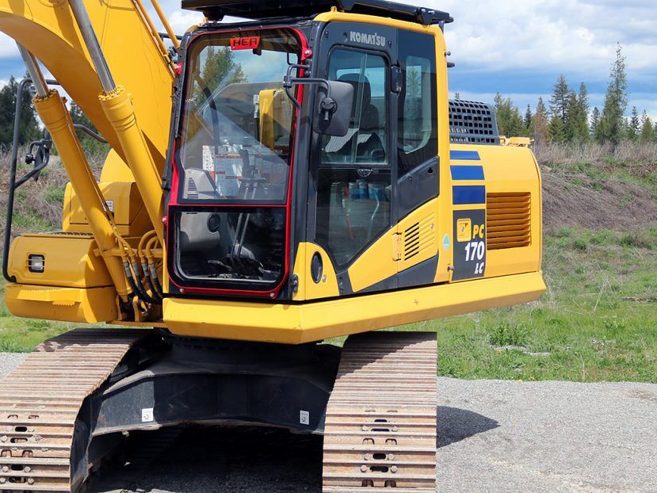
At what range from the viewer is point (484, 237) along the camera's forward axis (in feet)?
28.0

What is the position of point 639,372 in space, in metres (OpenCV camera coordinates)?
(3.41, 1.39, 12.67)

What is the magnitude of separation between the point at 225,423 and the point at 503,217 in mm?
2828

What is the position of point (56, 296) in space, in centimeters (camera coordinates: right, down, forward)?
(-182, 33, 760)

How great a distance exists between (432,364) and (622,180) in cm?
3234

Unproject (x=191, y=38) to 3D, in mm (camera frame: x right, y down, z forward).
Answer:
(-863, -1309, 7157)

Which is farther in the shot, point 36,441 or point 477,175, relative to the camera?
point 477,175

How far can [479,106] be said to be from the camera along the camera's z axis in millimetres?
9308

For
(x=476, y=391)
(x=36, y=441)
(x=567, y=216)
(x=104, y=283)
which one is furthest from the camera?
(x=567, y=216)

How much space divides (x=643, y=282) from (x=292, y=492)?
51.6 ft

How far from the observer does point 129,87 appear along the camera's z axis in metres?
7.36

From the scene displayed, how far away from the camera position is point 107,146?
7930 millimetres

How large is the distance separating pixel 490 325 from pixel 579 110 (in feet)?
209

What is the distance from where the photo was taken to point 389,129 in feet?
23.9

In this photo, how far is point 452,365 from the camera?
12.9 metres

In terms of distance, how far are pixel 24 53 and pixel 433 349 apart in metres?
3.32

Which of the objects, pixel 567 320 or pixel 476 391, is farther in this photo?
pixel 567 320

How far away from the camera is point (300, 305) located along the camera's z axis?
669 cm

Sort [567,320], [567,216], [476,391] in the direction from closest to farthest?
[476,391]
[567,320]
[567,216]

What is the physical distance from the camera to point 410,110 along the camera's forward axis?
749 cm

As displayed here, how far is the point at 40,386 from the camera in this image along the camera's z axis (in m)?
7.01

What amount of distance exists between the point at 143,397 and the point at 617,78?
73.8 meters

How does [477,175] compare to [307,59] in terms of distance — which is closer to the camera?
[307,59]
